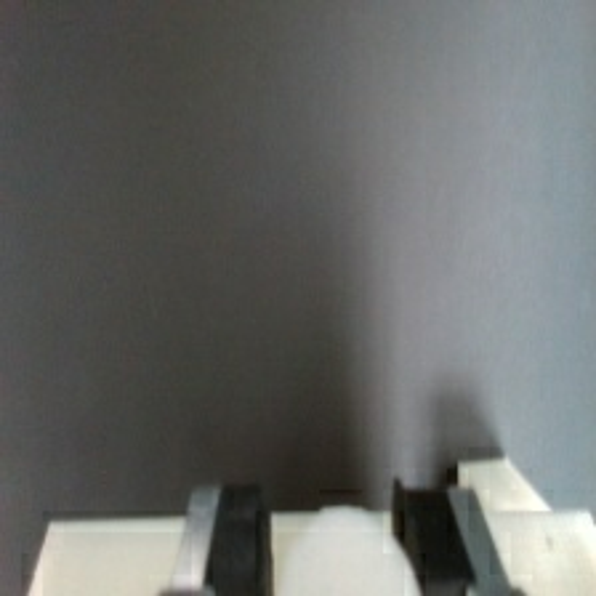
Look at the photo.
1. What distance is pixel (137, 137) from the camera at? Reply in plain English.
Pixel (137, 137) sits about 15.6 centimetres away.
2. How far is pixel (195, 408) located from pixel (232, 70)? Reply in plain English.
It's about 7.4 centimetres.
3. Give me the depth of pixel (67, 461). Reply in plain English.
Around 16.3 centimetres.
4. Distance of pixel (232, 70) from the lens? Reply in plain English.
It's about 15.6 centimetres away.
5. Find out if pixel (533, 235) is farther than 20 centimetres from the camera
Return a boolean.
false
